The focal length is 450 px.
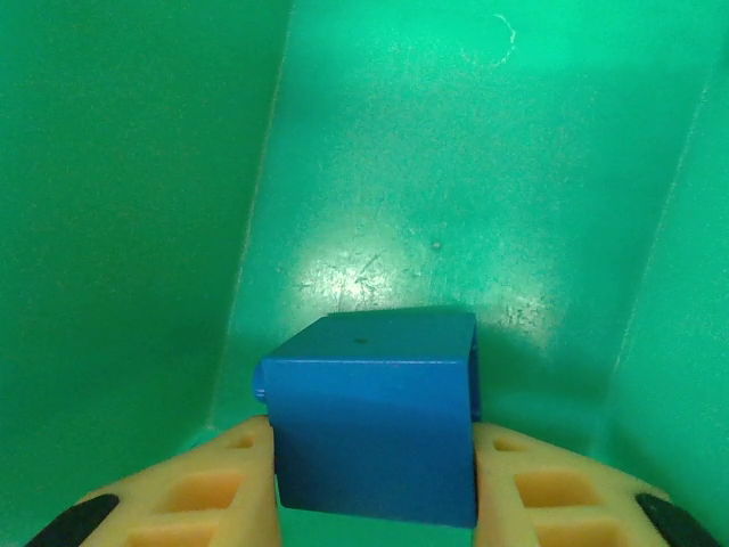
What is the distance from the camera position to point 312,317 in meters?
0.12

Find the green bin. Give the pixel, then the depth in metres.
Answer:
(456, 171), 0.108 metres

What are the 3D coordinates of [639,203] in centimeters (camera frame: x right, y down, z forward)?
(6.2, -1.7, 10.1)

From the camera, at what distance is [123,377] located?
0.310ft

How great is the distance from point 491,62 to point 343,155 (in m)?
0.04

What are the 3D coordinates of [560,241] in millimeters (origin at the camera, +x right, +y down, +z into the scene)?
(45, -9, 103)

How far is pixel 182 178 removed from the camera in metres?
0.09

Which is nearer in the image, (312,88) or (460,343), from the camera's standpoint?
(460,343)

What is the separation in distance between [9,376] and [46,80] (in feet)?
0.15

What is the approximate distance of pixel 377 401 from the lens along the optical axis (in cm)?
7.7

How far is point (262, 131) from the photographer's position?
11.3 cm

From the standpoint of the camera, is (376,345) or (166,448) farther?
(166,448)

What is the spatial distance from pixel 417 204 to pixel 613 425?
0.220 ft

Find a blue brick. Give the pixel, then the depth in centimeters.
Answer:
(376,427), 7.8 centimeters

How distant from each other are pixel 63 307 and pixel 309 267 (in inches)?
2.18

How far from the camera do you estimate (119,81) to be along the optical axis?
75 mm

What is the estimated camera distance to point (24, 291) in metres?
0.07

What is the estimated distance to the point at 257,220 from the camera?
11.8 cm

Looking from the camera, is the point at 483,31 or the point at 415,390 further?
the point at 483,31
